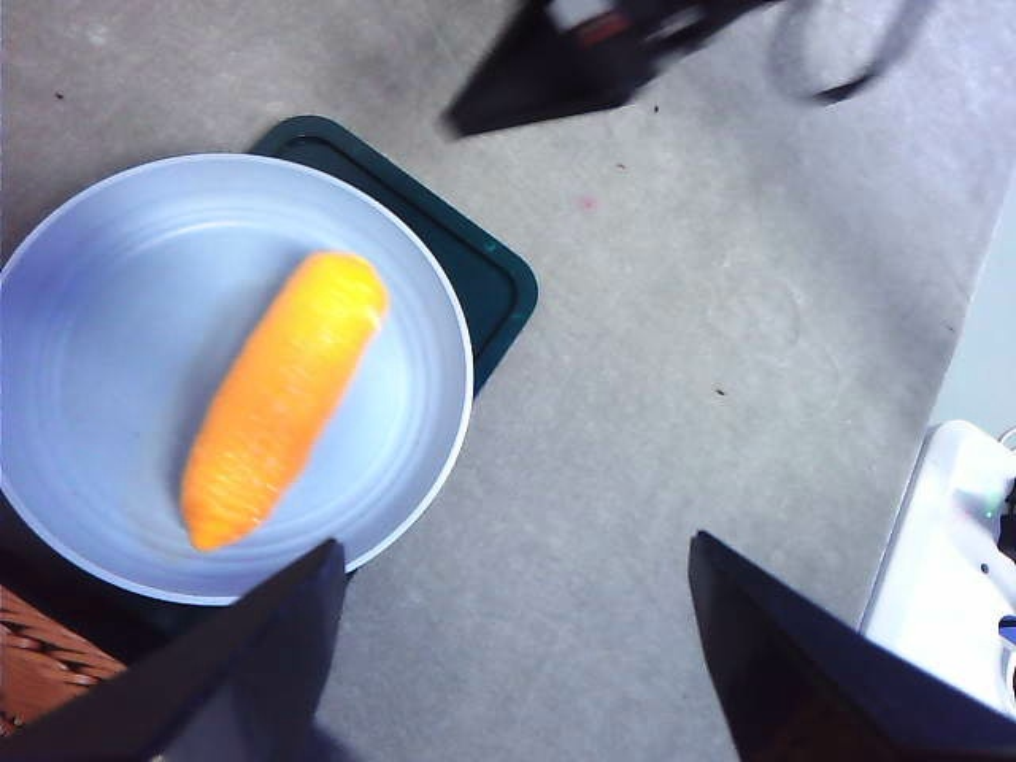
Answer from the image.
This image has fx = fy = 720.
Input: Tell me how far it is between the plate located at [111, 286] and the white box located at [953, 542]. In inches, please. Just the number.
Output: 18.6
Input: Before I do anything, I need to know how wide the corn located at [288, 399] is. In inches, please. Just the number.
Output: 1.9
Input: Okay, and how long is the corn located at [288, 399]? In inches, please. Just the number.
Output: 5.7
